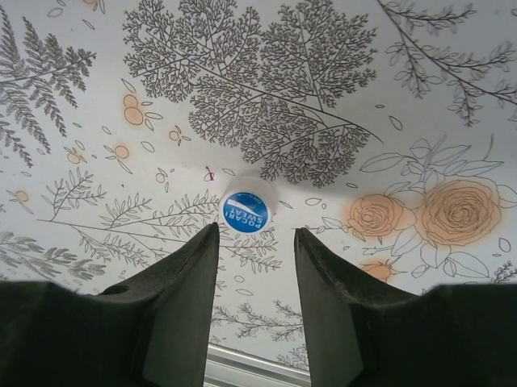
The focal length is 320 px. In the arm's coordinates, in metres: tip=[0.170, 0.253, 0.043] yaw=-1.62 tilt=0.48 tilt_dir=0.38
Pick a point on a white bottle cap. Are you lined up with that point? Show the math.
White bottle cap: at (248, 201)
Going straight down, the gripper lands at: (264, 213)
Error right in the image ≈ -0.009 m
Error up in the image ≈ 0.006 m
Image right, in the arm's axes = (cos(yaw), sin(yaw)) = (cos(-1.62), sin(-1.62)) = (-0.049, -0.999)
Image up, in the arm's axes = (-sin(yaw), cos(yaw)) = (0.999, -0.049)
Move = error right × image right + error up × image up = -0.009 × (-0.049, -0.999) + 0.006 × (0.999, -0.049) = (0.006, 0.009) m
Goal = tip + move = (0.170, 0.253) + (0.006, 0.009) = (0.176, 0.262) m
Length of the move = √(0.006² + 0.009²) = 0.011 m
Lined up (within 0.02 m)? 0.011 < 0.02, so yes
